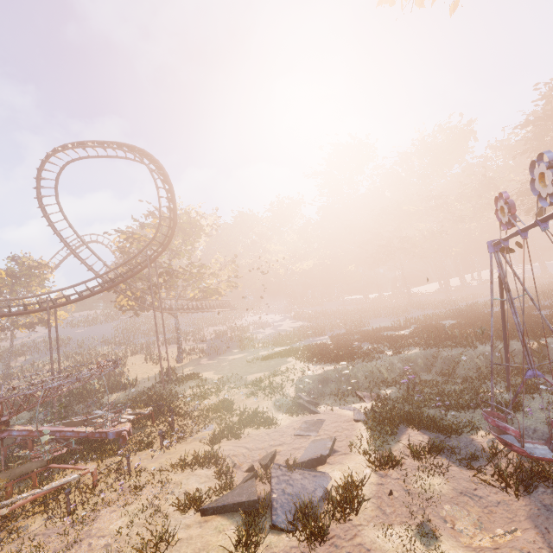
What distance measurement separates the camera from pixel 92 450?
13.4 m

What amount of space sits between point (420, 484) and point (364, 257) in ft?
199

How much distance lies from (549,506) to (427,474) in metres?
2.46

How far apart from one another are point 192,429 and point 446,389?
41.2ft

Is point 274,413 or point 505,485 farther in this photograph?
point 274,413

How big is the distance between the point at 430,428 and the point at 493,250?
6794mm

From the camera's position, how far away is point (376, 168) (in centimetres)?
6638

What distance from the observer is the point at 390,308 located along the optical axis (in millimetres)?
53062

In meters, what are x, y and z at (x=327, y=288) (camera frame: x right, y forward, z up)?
(13.47, 72.44, -3.06)

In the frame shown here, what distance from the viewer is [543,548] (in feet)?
17.1

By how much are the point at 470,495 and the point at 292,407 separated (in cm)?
881

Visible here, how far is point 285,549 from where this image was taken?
612 centimetres

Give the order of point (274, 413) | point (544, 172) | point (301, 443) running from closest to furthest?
1. point (544, 172)
2. point (301, 443)
3. point (274, 413)

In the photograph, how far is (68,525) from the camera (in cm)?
782

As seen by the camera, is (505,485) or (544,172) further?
(505,485)

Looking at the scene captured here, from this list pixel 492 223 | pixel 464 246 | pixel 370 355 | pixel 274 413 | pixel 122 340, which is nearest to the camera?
pixel 274 413

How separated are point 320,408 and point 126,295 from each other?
26.1m

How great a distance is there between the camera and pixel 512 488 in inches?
263

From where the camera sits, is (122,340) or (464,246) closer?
(122,340)

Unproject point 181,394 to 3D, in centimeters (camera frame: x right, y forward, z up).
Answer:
(-684, 2000, -853)

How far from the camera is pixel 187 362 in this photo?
34.9 m

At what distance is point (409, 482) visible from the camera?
7.52m

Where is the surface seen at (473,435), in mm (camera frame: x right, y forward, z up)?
(6498, 9141, -5270)
